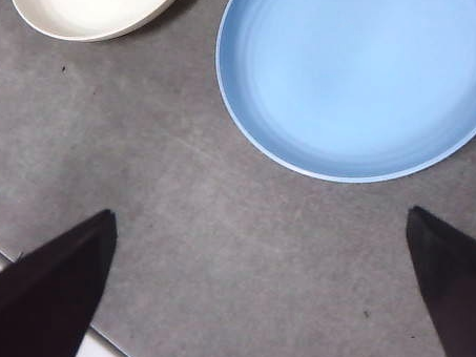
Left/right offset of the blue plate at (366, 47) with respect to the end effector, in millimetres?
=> 74 millimetres right
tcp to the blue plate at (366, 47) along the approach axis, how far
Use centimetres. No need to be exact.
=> 23 centimetres
